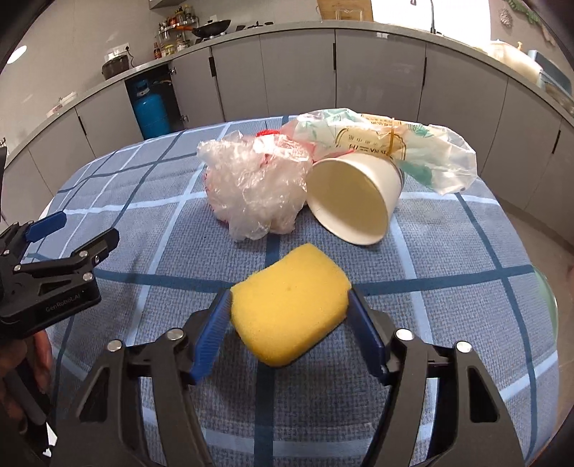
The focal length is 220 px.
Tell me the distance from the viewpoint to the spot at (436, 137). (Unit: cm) 12.1 centimeters
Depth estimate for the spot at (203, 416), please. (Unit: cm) 9.0 centimeters
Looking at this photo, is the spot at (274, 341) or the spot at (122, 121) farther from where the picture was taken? The spot at (122, 121)
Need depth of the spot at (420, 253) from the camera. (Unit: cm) 15.7 centimeters
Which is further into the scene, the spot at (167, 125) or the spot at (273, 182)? The spot at (167, 125)
